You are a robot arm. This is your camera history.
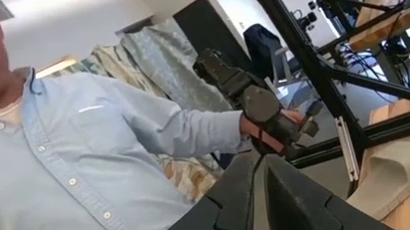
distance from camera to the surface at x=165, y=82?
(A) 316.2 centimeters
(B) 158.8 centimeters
(A) 316.2 centimeters
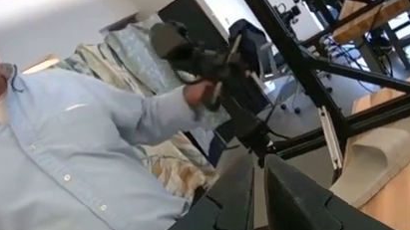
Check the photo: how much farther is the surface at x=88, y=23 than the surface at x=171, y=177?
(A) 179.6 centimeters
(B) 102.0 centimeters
(B) 102.0 centimeters
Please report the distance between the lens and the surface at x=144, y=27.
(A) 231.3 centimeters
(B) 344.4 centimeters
(B) 344.4 centimeters
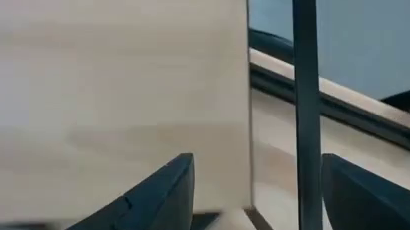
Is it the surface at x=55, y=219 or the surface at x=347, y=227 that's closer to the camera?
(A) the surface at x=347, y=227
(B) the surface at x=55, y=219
(A) the surface at x=347, y=227
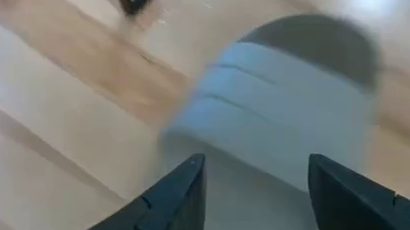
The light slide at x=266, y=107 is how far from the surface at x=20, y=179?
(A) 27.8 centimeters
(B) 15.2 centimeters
(B) 15.2 centimeters
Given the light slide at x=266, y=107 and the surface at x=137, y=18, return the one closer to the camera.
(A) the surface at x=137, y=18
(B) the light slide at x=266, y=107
(B) the light slide at x=266, y=107
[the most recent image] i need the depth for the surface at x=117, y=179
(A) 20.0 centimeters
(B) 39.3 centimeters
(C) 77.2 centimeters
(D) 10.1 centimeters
(A) 20.0 centimeters
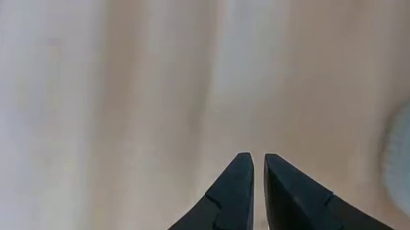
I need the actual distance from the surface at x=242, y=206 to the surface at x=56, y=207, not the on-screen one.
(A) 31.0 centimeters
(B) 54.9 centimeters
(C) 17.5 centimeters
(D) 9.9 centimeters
(C) 17.5 centimeters
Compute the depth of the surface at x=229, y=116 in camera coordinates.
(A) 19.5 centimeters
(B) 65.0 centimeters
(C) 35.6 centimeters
(A) 19.5 centimeters
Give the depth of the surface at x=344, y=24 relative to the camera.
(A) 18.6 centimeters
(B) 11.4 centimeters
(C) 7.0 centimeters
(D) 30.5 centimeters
(A) 18.6 centimeters
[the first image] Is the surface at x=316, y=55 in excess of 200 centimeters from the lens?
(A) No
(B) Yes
(A) No
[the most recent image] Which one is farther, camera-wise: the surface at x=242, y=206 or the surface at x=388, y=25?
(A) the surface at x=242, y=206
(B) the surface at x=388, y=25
(B) the surface at x=388, y=25
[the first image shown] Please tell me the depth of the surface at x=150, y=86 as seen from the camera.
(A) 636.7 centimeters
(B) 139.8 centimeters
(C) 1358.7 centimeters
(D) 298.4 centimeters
(D) 298.4 centimeters
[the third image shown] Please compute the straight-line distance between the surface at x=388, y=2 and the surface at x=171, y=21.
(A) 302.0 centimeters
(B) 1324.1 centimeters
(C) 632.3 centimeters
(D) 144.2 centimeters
(D) 144.2 centimeters
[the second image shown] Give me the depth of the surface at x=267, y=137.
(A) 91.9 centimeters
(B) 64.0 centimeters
(A) 91.9 centimeters
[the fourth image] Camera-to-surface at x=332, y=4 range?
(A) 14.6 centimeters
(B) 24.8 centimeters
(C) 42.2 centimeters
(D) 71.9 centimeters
(B) 24.8 centimeters
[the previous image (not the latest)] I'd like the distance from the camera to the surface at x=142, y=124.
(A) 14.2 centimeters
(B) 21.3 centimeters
(B) 21.3 centimeters
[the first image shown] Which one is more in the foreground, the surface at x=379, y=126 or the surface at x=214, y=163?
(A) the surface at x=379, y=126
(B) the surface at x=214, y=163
(A) the surface at x=379, y=126
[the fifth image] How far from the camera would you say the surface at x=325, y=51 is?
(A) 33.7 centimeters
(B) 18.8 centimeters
(B) 18.8 centimeters
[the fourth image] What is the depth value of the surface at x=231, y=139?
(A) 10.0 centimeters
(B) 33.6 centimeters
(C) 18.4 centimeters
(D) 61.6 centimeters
(C) 18.4 centimeters
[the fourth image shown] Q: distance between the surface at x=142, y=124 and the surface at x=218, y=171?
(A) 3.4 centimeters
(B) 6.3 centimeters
(B) 6.3 centimeters
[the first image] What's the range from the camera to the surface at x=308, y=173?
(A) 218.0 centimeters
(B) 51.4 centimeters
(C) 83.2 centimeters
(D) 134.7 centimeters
(C) 83.2 centimeters
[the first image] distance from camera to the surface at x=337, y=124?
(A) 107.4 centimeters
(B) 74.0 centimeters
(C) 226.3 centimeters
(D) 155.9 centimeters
(B) 74.0 centimeters
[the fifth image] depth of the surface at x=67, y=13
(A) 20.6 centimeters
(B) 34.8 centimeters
(A) 20.6 centimeters
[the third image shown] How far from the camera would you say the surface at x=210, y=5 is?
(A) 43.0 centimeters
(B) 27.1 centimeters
(B) 27.1 centimeters
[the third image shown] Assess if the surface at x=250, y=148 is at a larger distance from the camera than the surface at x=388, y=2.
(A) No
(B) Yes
(A) No
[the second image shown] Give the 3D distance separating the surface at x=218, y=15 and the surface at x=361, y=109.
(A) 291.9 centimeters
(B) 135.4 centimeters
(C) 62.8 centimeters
(A) 291.9 centimeters
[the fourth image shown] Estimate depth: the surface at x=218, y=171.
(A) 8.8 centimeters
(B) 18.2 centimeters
(B) 18.2 centimeters
